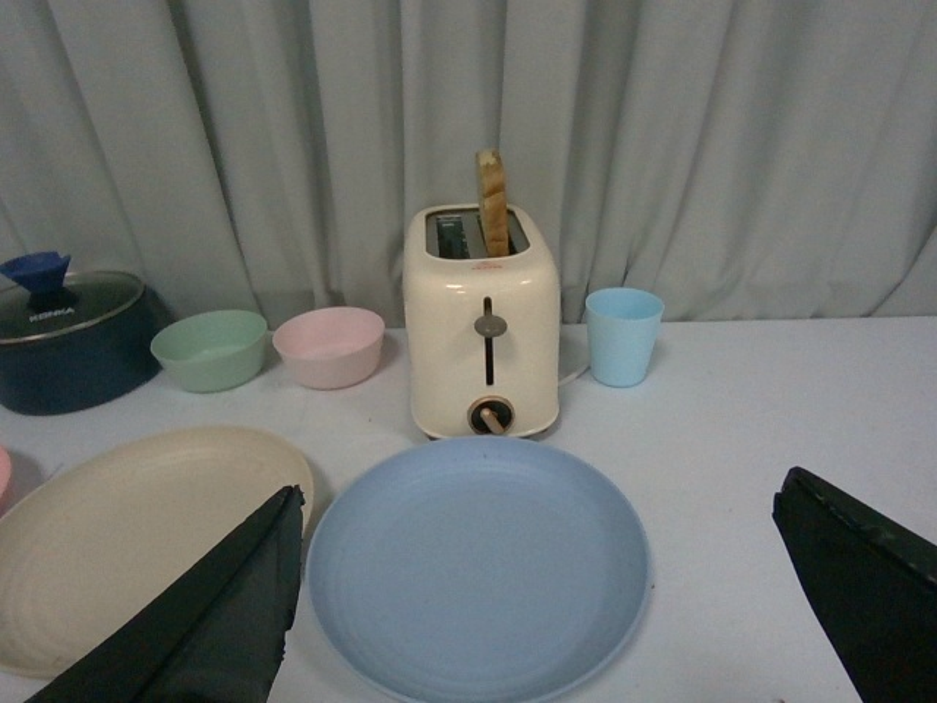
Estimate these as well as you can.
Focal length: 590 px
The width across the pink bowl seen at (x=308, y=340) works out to 11.0 centimetres.
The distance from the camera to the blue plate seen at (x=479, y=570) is 39.8 centimetres.
